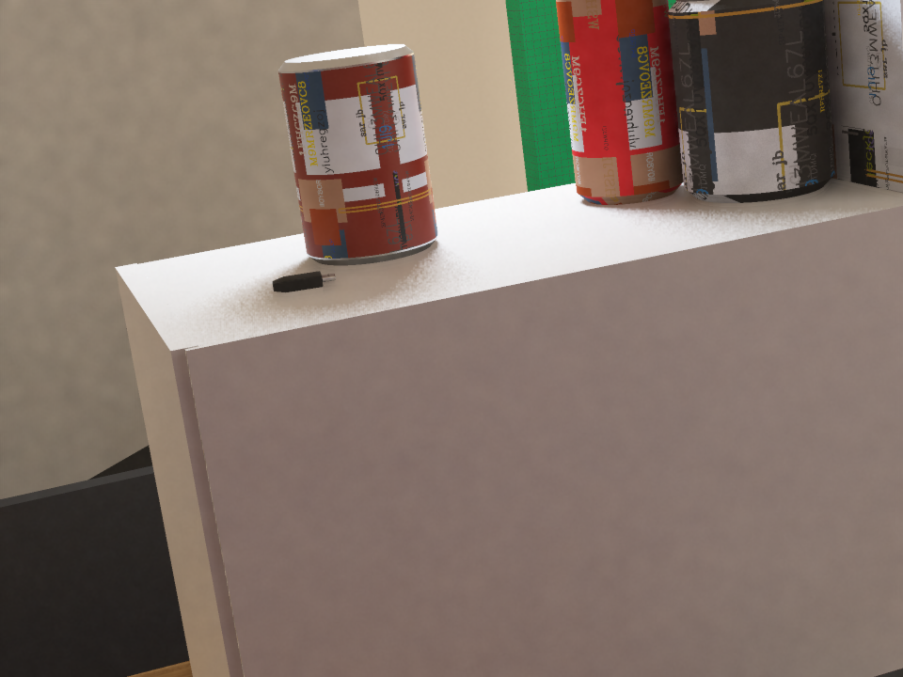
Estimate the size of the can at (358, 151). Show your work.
Physical size ≈ 11.3 cm
Edge pixels: (344, 50), (374, 262)
Apparent size = √((374 - 344)² + (262 - 50)²) = 214 px
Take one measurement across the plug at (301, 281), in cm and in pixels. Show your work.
Physical size ≈ 3.2 cm
Edge pixels: (272, 286), (335, 276)
Apparent size = √((335 - 272)² + (286 - 276)²) = 64 px
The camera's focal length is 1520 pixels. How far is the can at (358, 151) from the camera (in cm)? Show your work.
Depth = focal length · physical size / apparent size = 1520 · 11.3 / 214 = 80.3 cm
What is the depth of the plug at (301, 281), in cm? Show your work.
Depth = focal length · physical size / apparent size = 1520 · 3.2 / 64 = 76.0 cm
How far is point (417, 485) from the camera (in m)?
0.733
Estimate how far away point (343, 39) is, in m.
5.872
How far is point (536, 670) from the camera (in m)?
0.775
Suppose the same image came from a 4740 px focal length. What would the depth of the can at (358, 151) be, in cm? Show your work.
Depth = focal length · physical size / apparent size = 4740 · 11.3 / 214 = 250.3 cm
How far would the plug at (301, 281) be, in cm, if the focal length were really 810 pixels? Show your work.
Depth = focal length · physical size / apparent size = 810 · 3.2 / 64 = 40.5 cm
